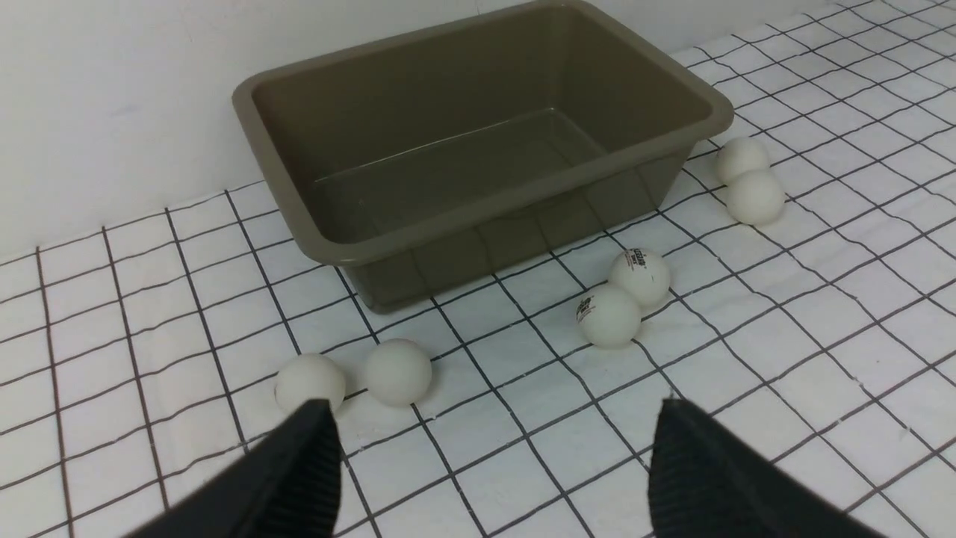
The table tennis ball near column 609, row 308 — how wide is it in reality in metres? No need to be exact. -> 0.04
